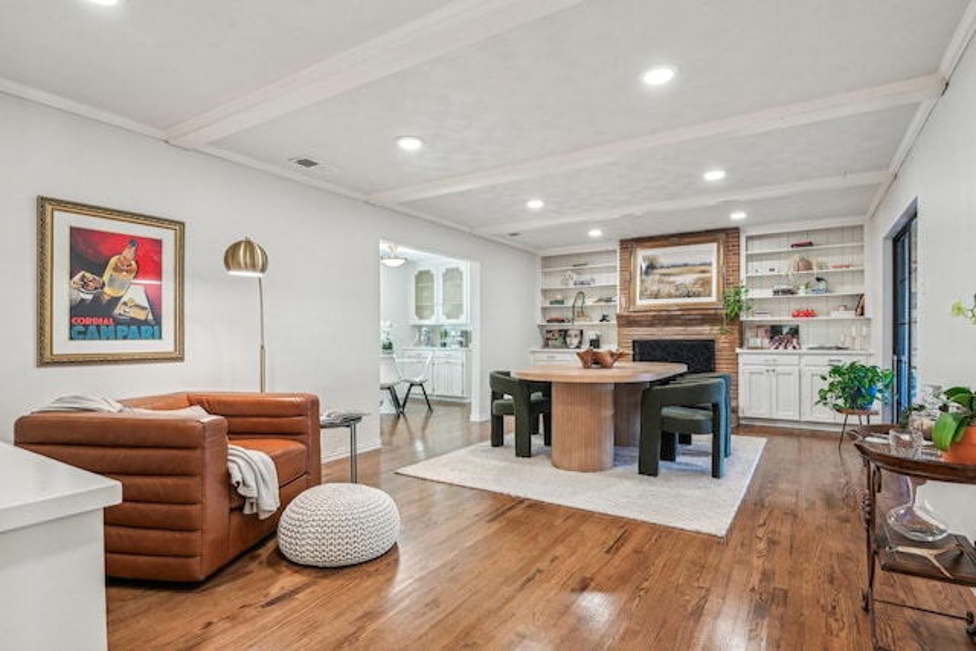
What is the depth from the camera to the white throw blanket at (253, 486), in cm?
254.9
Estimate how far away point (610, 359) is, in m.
4.770
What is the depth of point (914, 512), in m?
1.982
